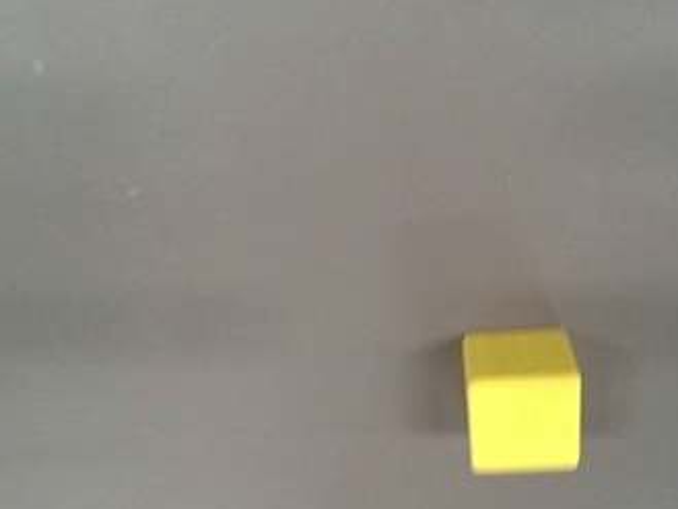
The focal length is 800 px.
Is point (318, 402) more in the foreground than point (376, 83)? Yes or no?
no
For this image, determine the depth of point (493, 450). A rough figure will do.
36 centimeters
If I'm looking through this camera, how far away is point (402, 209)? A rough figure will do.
37 centimeters
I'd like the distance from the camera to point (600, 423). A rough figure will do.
40 centimeters
